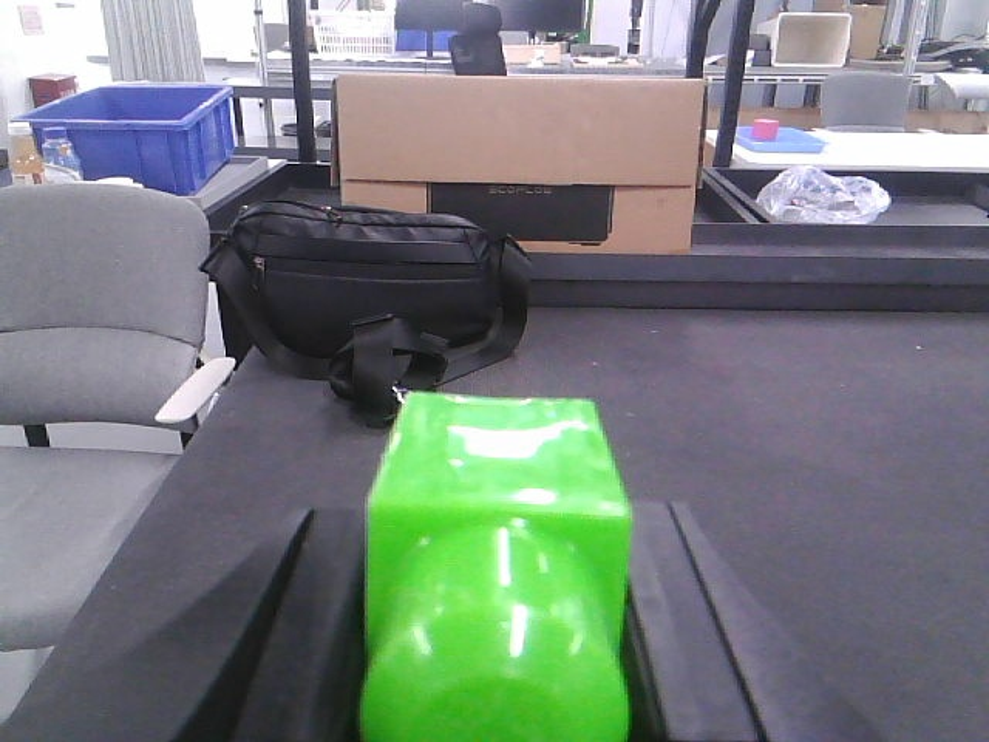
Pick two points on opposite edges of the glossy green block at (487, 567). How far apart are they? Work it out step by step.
True size ≈ 2.9 cm
Edge pixels: (366, 567), (627, 569)
Size in the image = √((627 - 366)² + (569 - 567)²) = 261 px
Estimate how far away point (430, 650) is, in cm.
7.6
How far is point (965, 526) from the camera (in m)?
0.610
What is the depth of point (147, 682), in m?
0.069
